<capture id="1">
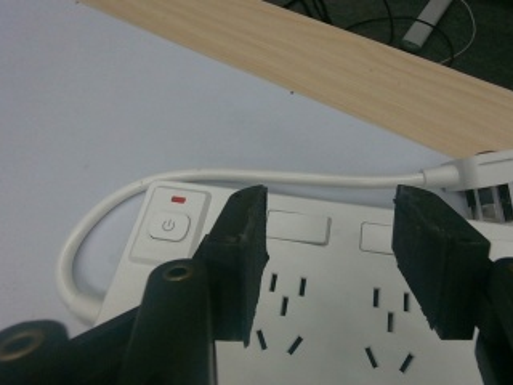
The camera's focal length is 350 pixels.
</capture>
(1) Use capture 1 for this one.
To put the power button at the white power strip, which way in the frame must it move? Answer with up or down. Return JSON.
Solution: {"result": "down"}
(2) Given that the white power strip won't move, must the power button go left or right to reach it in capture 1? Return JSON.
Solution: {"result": "right"}
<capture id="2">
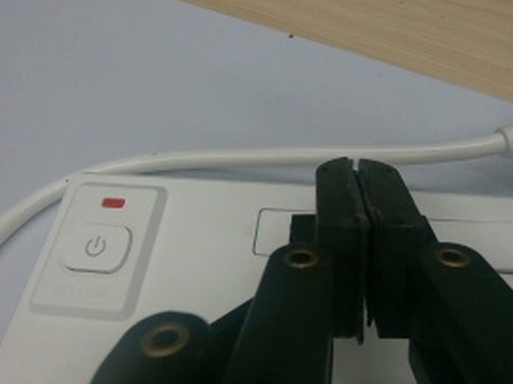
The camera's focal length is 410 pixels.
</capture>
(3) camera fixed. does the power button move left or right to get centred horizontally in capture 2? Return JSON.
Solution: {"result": "right"}
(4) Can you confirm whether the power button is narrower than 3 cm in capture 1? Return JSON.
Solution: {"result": true}
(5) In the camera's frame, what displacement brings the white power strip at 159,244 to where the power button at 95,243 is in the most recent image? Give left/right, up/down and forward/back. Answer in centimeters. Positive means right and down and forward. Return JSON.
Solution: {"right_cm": -1.8, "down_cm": -0.1, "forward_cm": -0.1}
